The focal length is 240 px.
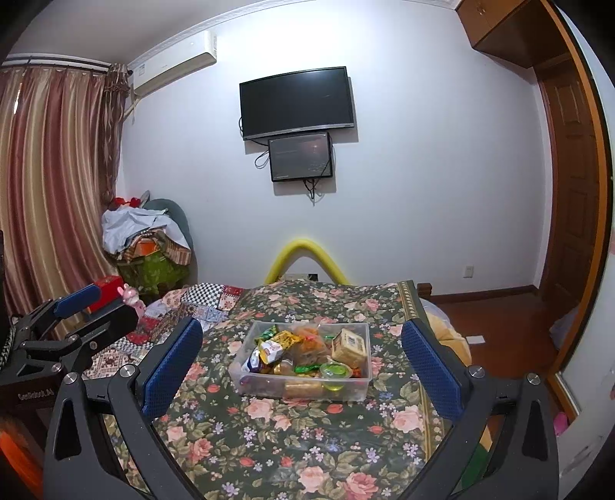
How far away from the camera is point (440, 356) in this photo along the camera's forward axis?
8.0 cm

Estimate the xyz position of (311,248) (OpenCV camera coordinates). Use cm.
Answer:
(7.6, -4.7, 163.1)

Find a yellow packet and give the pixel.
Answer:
(285, 340)

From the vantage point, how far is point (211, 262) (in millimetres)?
1842

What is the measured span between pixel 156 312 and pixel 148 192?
50.17 inches

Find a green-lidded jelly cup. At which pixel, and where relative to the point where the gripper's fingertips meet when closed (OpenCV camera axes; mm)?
(336, 373), offset (63, 169, 246)

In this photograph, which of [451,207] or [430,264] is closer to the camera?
[451,207]

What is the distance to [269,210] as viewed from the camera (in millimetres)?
1626

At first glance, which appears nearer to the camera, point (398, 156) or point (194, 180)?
point (398, 156)

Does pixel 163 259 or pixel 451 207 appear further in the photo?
pixel 163 259

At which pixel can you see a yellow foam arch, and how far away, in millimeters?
(307,257), 1676 millimeters

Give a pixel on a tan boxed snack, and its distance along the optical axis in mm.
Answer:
(350, 348), 413 mm

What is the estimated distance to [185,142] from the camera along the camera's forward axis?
1567mm

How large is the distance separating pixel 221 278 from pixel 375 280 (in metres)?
1.21

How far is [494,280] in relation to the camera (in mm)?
1467

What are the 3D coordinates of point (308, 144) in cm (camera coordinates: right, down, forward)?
(5.2, -68.2, 135.8)

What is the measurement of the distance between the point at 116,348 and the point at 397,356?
3.421 ft

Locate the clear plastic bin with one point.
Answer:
(238, 375)

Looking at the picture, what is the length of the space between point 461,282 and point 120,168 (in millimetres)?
3189

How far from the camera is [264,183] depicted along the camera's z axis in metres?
1.57

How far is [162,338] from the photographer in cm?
84.1

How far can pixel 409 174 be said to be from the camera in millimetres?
1370
